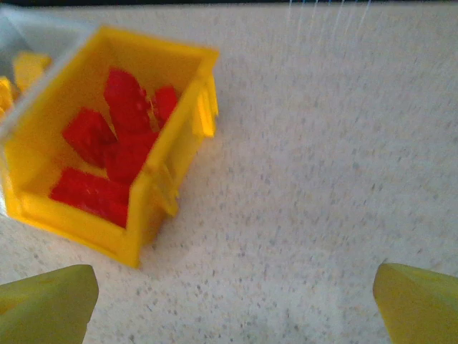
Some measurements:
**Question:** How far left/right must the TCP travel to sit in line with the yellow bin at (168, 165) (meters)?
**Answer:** 0.046 m to the left

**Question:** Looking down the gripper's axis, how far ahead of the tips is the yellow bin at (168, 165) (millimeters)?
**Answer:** 115 mm

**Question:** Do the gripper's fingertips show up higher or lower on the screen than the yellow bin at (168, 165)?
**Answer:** lower

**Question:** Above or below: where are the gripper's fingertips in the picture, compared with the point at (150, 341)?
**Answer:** above

